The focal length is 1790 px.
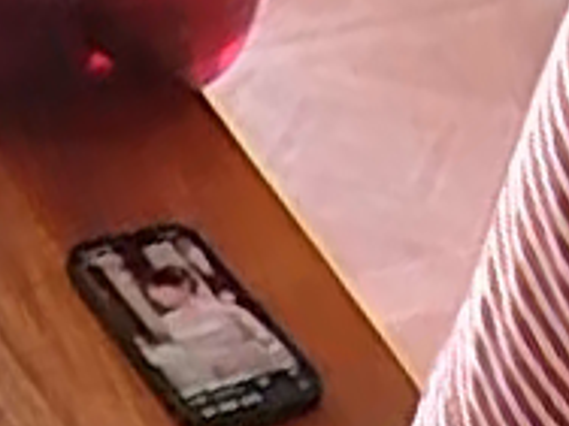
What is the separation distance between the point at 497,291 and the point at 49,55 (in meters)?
0.84

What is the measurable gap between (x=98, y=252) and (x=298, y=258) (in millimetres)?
113

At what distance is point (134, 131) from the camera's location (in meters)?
1.10

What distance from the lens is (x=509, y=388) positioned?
1.061 feet

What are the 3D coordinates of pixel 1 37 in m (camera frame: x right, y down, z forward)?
(-0.178, -0.110, 1.125)

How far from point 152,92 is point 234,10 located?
0.08 meters

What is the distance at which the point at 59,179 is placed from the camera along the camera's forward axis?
1.07 meters

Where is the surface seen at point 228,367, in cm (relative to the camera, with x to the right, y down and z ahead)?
(-2.9, 8.0, 92.2)

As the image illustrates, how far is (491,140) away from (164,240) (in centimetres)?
124.8

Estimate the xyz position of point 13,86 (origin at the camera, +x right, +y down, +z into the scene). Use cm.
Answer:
(-17.1, -8.0, 113.1)

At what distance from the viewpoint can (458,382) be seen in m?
0.34

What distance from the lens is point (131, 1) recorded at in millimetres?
1058

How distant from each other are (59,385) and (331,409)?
0.14 meters

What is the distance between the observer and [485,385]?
330mm

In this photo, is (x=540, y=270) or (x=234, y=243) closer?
(x=540, y=270)

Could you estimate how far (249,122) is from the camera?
2.07 m

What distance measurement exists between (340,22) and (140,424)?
1.55 metres

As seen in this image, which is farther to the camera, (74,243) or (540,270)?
(74,243)

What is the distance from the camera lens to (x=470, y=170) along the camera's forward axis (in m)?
2.09

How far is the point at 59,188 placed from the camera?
1058mm
